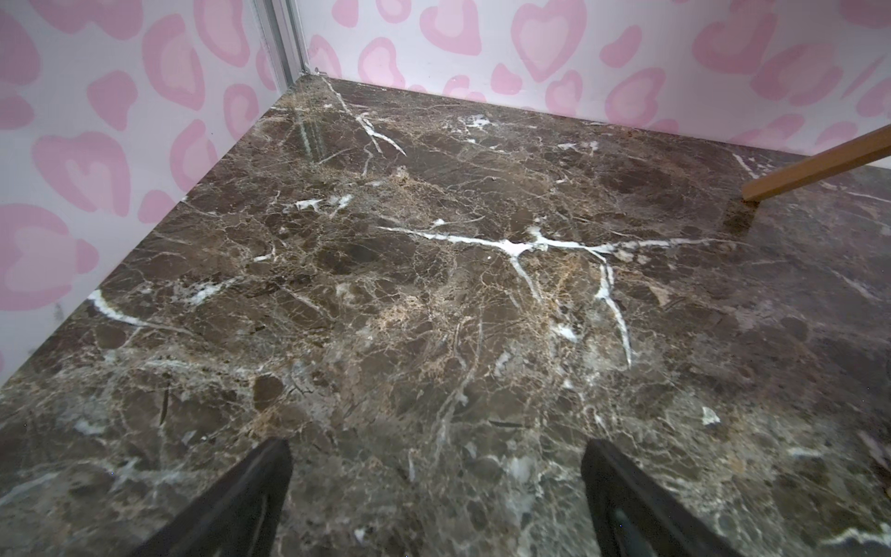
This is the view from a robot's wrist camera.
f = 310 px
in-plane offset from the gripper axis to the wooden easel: right: 27.6 cm, up: 4.2 cm
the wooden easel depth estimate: 24.1 cm
